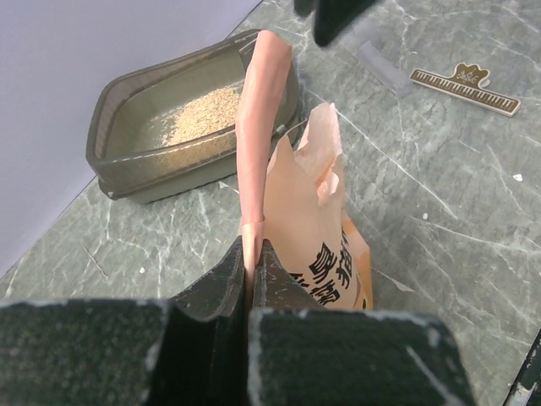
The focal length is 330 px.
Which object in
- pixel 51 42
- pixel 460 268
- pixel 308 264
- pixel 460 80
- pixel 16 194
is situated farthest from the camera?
pixel 16 194

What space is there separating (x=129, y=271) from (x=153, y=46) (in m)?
0.462

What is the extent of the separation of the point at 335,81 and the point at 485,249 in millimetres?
348

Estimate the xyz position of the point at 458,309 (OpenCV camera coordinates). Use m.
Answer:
(0.185, 0.103, 0.321)

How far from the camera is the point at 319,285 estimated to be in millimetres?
188

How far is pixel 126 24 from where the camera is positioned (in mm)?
623

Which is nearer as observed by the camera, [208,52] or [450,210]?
[450,210]

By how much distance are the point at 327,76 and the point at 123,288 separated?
473 millimetres

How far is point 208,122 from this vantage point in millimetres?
587

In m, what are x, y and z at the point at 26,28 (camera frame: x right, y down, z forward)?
(-0.386, -0.281, 0.521)

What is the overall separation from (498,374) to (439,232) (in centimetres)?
14.2

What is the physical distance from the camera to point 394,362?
0.101 ft

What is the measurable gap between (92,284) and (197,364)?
55.0cm

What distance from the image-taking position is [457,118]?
42.8 cm

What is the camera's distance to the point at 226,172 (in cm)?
51.0

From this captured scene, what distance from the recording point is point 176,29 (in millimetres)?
696

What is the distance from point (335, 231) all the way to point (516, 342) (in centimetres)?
23.0

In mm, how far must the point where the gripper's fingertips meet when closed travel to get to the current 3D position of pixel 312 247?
43

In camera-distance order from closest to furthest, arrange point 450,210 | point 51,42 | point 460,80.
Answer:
1. point 450,210
2. point 460,80
3. point 51,42

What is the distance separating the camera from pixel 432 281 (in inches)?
13.48

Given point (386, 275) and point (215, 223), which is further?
point (215, 223)

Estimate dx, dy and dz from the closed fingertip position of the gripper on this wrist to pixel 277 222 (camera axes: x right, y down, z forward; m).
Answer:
(0.010, -0.009, 0.015)

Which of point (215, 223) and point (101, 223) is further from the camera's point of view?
point (101, 223)

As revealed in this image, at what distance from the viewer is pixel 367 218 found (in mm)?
405

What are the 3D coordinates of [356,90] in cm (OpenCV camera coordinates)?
(13.8, -18.2, 52.2)

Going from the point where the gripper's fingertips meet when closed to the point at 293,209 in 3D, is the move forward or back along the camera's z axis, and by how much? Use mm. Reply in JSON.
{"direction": "forward", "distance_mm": 22}

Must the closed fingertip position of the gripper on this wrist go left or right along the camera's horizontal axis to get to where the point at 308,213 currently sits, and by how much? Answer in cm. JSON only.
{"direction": "right", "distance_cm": 2.7}
